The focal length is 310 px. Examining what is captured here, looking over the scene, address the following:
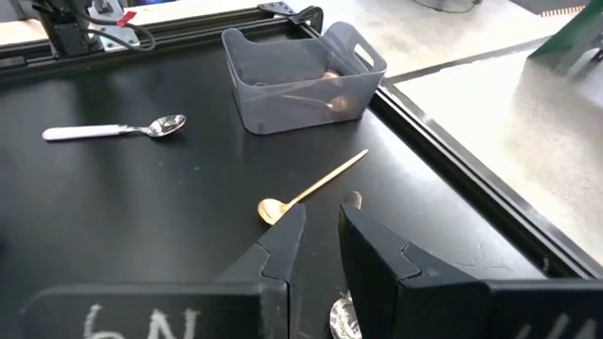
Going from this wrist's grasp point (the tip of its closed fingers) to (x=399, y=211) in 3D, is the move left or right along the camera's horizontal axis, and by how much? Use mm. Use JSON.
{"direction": "right", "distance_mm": 104}

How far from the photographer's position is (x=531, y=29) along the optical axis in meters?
2.708

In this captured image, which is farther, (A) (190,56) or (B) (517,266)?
(A) (190,56)

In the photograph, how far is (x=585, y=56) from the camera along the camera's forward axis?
2.466 metres

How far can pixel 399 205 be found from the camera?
355 mm

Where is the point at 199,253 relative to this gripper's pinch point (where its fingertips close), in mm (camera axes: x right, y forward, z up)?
(-107, 186, -65)

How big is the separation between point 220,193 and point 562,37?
9.434 feet

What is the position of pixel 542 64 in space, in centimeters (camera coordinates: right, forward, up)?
(188.0, 234.5, 79.3)

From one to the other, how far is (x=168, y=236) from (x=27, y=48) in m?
0.382

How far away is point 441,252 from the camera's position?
0.321 meters

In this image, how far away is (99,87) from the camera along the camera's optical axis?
0.432 meters

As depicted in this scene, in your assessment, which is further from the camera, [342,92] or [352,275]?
[342,92]

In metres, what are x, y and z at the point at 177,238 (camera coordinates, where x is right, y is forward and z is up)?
(-0.120, 0.302, -0.071)

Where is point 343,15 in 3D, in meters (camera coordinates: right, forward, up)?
(0.365, 2.533, 1.258)

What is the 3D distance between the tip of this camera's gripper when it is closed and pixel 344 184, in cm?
26.1

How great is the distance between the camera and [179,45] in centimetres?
51.1

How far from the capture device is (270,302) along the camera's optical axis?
0.135ft

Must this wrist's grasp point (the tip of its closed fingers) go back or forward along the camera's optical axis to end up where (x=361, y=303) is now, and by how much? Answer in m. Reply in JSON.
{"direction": "back", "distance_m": 0.026}

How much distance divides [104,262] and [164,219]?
0.207 ft

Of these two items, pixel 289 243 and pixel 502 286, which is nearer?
pixel 502 286

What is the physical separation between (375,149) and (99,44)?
1.443 feet

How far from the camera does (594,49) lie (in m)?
2.412

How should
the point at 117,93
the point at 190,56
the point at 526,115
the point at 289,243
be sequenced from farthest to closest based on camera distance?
the point at 526,115, the point at 190,56, the point at 117,93, the point at 289,243

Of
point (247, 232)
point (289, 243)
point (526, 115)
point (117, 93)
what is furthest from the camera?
point (526, 115)

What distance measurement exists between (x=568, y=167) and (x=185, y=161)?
80.98 inches

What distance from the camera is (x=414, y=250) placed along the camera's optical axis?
70 millimetres

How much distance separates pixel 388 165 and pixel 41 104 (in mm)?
461
